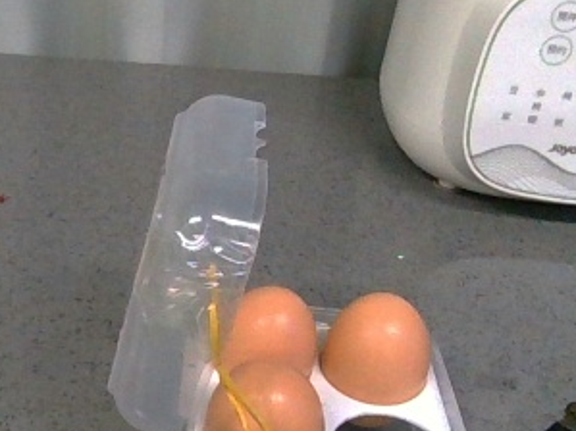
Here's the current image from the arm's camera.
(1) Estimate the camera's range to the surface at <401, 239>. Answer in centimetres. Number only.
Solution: 48.9
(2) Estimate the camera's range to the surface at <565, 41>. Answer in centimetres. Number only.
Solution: 47.1
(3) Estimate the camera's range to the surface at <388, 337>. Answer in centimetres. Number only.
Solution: 30.2
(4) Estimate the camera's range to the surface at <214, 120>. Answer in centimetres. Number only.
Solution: 25.6
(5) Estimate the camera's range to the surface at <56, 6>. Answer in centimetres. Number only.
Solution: 70.3
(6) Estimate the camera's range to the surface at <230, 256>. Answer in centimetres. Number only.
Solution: 22.7
